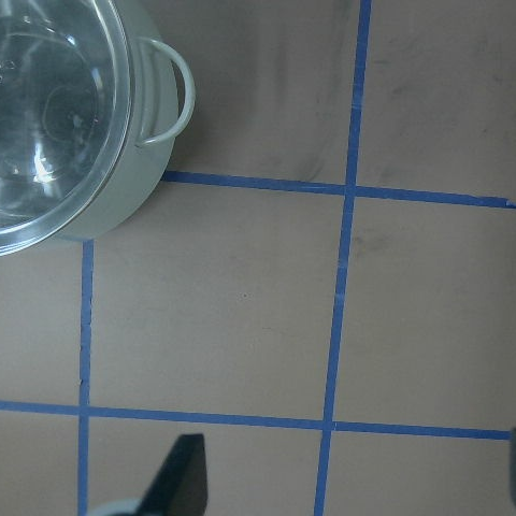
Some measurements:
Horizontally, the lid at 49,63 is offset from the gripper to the left.
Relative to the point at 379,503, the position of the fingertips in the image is higher.
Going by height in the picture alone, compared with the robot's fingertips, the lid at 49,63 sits higher.
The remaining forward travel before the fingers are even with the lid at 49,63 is 265 millimeters.
